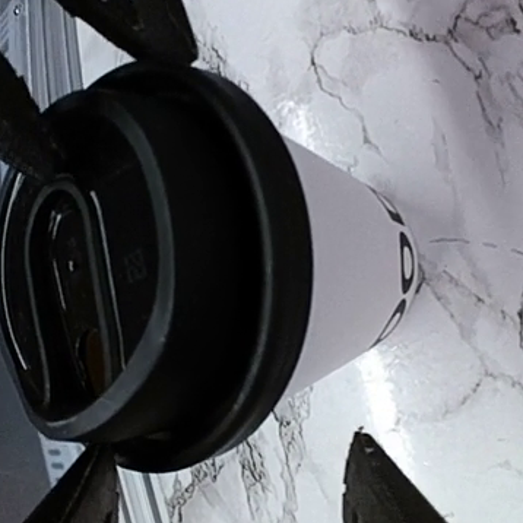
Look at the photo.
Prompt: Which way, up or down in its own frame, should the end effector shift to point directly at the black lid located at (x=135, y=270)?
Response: up

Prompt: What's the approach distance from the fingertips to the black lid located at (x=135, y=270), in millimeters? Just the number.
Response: 9

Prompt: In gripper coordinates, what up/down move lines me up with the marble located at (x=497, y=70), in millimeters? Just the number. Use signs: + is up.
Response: 63

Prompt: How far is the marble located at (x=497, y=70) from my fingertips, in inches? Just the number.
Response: 6.0

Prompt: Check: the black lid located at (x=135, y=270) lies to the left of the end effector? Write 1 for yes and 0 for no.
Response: 1

